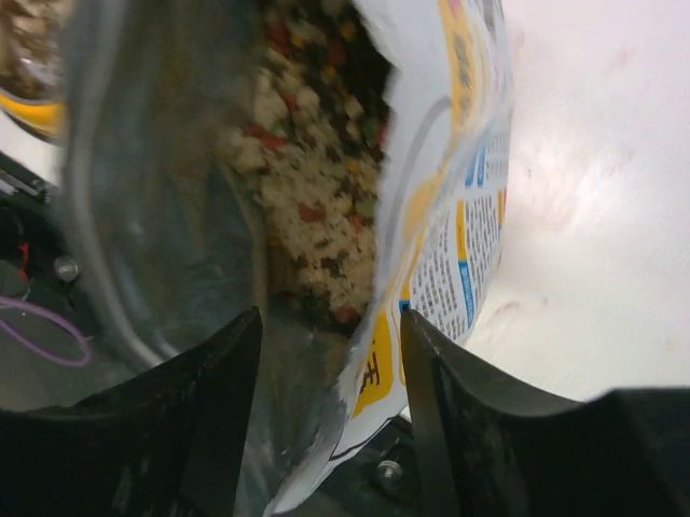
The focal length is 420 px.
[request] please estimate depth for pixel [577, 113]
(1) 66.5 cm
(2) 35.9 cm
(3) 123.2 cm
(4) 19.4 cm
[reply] 2
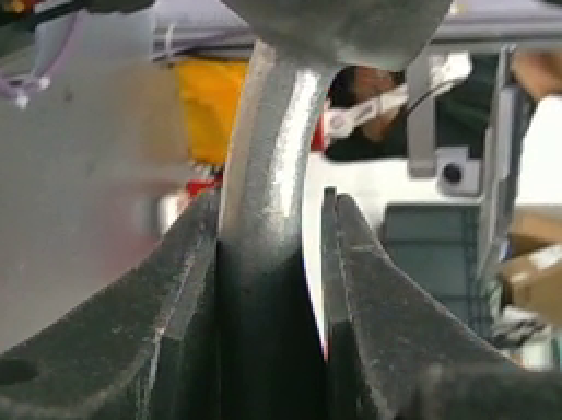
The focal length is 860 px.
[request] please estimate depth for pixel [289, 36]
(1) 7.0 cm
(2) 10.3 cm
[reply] 2
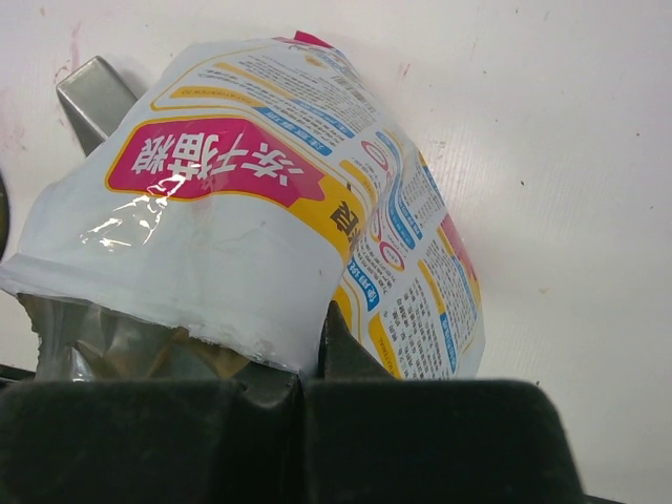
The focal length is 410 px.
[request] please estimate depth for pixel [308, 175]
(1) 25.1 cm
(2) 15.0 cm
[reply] 2
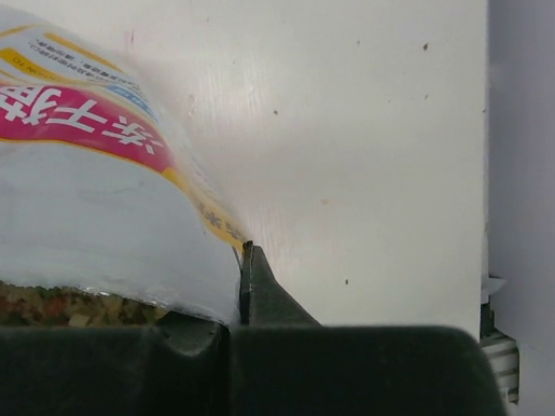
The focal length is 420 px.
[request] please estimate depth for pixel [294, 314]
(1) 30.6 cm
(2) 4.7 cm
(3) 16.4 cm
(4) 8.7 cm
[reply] 4
